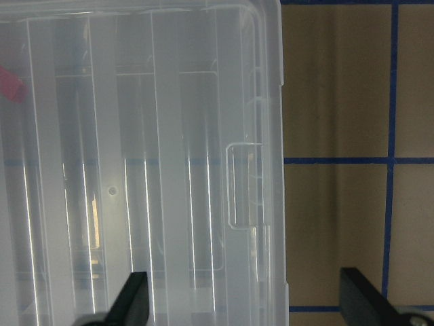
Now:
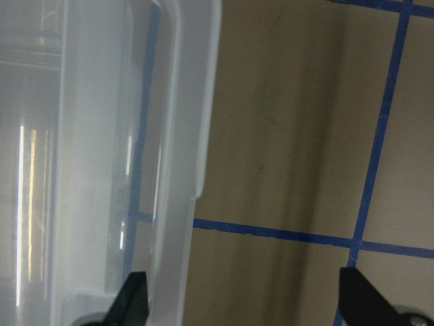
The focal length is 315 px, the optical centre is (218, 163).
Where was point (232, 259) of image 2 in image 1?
[307, 182]
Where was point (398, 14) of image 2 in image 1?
[390, 5]
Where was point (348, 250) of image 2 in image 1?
[386, 165]
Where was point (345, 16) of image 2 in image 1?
[356, 12]
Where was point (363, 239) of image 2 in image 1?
[395, 156]
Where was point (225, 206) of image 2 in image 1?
[297, 146]
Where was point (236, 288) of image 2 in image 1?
[312, 203]
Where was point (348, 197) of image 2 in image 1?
[379, 128]
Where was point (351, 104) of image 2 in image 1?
[370, 66]
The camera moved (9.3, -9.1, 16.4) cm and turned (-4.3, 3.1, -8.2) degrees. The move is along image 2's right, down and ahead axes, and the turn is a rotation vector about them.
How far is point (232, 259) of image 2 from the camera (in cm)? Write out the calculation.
Same point in image 1: (307, 182)
Lens distortion: small
Without the rotation = (307, 182) rotated by (4.3, -3.1, 8.2) degrees = (287, 169)
Shift in y = 169 − 259 = -90 px
Pixels from centre = 169 − 163 = 6 px
Depth = (focal length × move down − pixels from centre × move ahead) / shift = (315 × (-9.1) − 6 × 16.4) / (-90) = (-2866.5 − 98.4) / (-90) = -2964.9 / (-90) = 32.9 cm
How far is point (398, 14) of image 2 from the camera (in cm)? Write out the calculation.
Same point in image 1: (390, 5)
Lens distortion: small
Without the rotation = (390, 5) rotated by (4.3, -3.1, 8.2) degrees = (397, 5)
Shift in y = 5 − 14 = -9 px, too small to triangulate
Depth ≈ 29.8 cm
